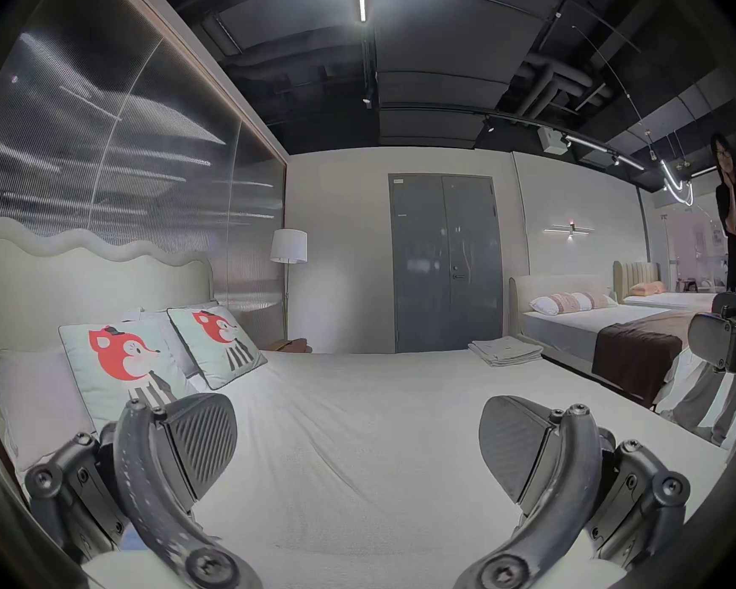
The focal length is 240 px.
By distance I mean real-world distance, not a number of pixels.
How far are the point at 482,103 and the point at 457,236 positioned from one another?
1644 mm

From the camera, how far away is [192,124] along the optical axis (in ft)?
3.574

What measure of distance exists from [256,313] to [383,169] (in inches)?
91.42

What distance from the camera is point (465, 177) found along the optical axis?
2.802 m

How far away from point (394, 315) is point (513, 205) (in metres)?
2.218

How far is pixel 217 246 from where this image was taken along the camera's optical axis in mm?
1576

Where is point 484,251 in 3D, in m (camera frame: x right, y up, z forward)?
(1.495, 0.545, 2.832)

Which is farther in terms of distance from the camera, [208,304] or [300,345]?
[300,345]

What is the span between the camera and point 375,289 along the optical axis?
2.909 m

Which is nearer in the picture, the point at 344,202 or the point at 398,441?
the point at 398,441

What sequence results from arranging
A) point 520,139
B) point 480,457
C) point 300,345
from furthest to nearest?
point 520,139, point 300,345, point 480,457

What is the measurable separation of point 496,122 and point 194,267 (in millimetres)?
4240

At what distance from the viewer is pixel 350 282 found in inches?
114.76

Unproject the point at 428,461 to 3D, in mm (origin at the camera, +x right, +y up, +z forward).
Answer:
(138, -376, 450)

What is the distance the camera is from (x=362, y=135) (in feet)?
9.307

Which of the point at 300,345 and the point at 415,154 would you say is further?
the point at 415,154

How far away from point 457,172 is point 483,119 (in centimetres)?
83.8

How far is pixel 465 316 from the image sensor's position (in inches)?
113.32

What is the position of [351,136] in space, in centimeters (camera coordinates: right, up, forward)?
(-22.0, 217.9, 284.6)

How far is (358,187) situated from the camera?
2.875 metres

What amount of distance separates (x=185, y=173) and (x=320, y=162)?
6.853 feet

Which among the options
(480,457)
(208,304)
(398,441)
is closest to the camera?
(480,457)

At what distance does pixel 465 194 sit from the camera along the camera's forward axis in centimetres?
281.3
